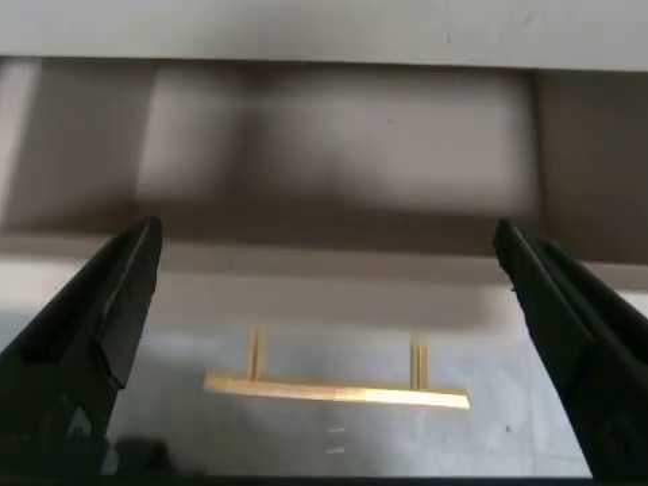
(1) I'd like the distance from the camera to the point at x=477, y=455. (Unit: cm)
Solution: Around 65.1 cm
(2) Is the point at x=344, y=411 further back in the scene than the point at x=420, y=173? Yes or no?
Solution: Yes
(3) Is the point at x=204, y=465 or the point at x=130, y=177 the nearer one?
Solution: The point at x=130, y=177
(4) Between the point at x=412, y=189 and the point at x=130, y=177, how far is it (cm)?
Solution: Around 23.1 cm
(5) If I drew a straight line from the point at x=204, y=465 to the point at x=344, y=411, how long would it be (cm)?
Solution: Around 22.7 cm
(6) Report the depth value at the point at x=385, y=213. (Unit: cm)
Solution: Around 36.7 cm
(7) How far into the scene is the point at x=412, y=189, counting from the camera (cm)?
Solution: Around 36.7 cm
